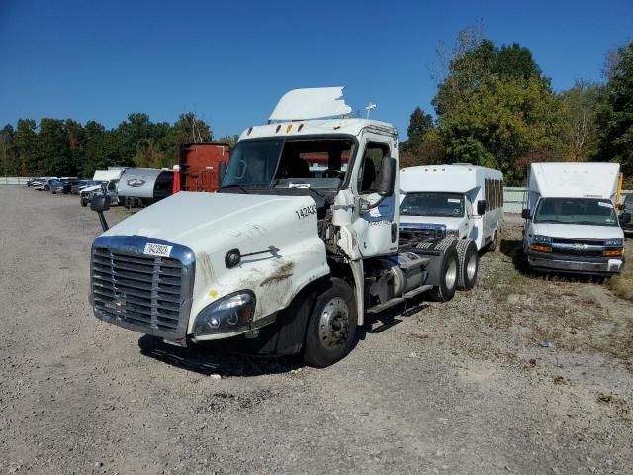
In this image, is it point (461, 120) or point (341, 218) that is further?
point (461, 120)

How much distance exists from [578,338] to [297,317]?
4311 millimetres

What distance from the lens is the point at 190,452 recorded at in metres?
3.91

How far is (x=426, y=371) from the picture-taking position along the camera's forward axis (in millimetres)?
5633

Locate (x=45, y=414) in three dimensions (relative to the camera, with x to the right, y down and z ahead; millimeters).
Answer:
(-2413, 1575, 4488)

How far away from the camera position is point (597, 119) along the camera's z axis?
103 ft

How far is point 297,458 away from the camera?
12.6ft

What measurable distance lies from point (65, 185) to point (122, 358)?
56.6m

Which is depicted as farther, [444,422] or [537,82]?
[537,82]

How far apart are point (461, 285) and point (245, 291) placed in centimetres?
631

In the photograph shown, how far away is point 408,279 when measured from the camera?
761 centimetres

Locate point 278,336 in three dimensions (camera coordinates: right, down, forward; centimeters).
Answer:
(-37, 97, 493)

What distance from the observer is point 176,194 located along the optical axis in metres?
6.03

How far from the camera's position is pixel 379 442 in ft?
13.4

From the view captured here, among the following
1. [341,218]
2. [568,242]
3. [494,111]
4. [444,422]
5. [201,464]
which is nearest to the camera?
[201,464]

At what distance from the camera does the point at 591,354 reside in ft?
20.7

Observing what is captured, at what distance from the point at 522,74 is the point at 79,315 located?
4612cm

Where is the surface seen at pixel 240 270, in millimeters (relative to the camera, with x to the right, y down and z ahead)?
(-683, 299, 4539)

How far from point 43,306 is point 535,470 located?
25.1 feet

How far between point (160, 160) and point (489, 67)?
41.0 metres

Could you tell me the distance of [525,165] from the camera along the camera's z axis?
107 ft

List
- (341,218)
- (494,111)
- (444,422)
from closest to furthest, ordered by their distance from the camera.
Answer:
(444,422) → (341,218) → (494,111)

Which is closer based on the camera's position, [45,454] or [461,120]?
[45,454]
